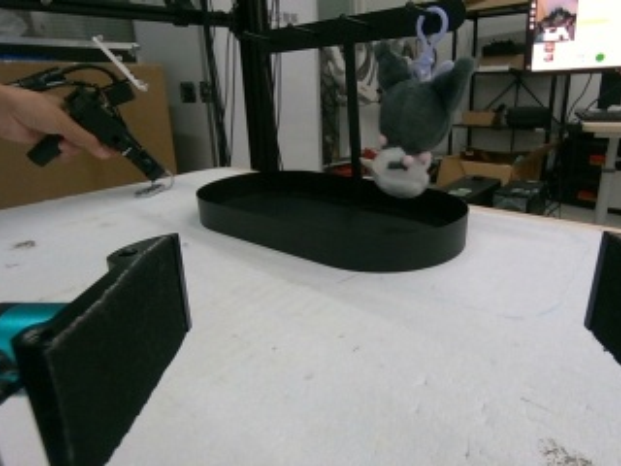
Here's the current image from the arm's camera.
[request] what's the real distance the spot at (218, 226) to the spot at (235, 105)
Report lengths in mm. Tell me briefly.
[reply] About 1342 mm.
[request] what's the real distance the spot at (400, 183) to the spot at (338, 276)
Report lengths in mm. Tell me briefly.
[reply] About 129 mm.
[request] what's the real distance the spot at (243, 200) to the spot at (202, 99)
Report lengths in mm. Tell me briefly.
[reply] About 1950 mm.
